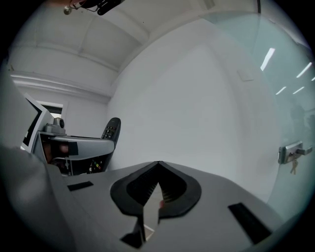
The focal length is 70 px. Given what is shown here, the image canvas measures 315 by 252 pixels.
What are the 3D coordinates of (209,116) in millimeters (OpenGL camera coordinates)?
(284, 50, -367)

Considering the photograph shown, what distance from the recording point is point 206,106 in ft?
1.243

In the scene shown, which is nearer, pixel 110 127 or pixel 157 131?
pixel 110 127

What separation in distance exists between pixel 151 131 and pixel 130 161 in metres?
0.500

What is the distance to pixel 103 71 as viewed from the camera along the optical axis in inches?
57.77

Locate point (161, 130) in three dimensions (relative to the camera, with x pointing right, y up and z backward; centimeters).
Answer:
(2.3, -3.6, -56.1)

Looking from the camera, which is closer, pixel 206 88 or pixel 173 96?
pixel 206 88

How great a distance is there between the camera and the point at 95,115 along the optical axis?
141.3 cm

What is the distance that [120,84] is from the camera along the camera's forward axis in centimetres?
119.2

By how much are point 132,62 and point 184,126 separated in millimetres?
1380

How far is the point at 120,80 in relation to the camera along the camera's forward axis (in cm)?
120.1

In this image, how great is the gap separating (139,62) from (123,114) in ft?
2.559

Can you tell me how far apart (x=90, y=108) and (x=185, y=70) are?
194.6 centimetres

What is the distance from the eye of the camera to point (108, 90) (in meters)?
1.586

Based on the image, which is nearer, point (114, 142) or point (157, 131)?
point (114, 142)

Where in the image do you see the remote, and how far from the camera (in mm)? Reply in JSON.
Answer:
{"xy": [112, 129], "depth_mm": 139}

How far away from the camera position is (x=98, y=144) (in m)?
0.091

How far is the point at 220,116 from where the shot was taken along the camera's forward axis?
0.331 meters
